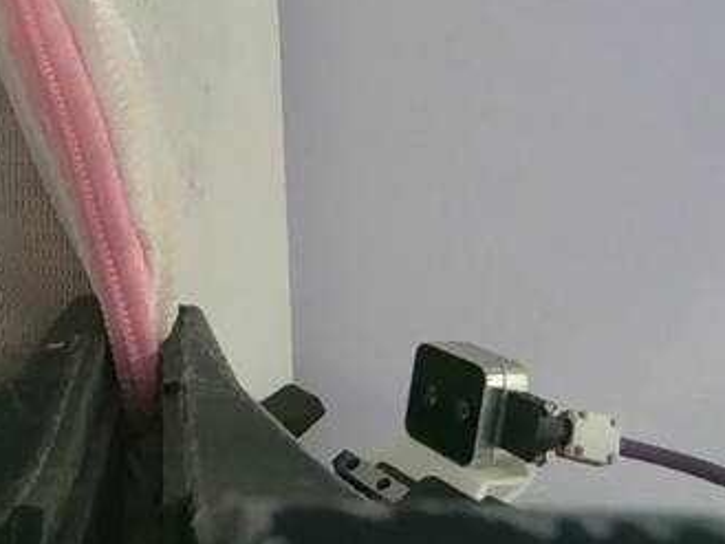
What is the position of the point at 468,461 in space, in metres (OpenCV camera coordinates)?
(0.039, 0.073, 0.390)

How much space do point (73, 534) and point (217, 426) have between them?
0.020 metres

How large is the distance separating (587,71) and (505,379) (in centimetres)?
51.2

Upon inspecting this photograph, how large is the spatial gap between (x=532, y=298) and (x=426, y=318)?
0.088 m

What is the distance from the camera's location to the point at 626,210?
83.1 centimetres

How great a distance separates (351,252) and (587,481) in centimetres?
26.7

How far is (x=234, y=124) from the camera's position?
0.660 m

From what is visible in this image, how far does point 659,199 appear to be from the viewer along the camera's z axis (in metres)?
0.827

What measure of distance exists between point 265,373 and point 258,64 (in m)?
0.237

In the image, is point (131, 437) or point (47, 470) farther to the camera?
point (131, 437)

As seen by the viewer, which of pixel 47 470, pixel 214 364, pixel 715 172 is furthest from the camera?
pixel 715 172

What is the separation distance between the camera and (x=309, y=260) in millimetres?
865

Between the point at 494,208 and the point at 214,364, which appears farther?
the point at 494,208

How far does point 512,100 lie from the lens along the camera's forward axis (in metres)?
0.842

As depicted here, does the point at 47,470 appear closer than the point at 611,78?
Yes

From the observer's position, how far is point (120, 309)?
0.119 metres

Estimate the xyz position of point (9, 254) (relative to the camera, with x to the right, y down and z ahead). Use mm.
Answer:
(-54, -3, 141)

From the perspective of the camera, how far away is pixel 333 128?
0.862 meters

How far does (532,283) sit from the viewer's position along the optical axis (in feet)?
2.759

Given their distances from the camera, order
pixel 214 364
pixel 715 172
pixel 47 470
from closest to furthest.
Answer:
pixel 47 470, pixel 214 364, pixel 715 172

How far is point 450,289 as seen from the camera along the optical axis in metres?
0.850

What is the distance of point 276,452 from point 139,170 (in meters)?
0.052

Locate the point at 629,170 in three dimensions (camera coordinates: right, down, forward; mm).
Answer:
(212, -84, 830)
